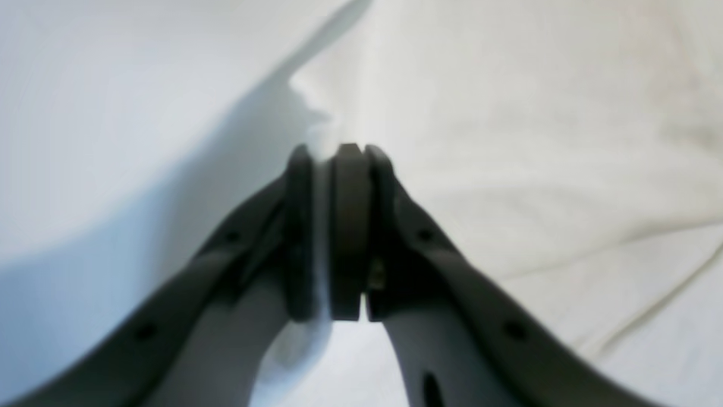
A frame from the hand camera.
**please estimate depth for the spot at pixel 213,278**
About 7.2 centimeters from the camera.

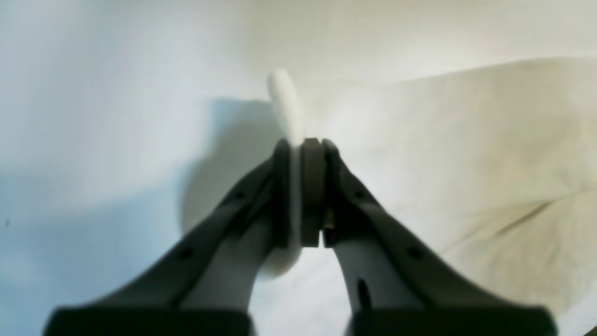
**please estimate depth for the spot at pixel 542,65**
About 14.0 centimeters from the camera.

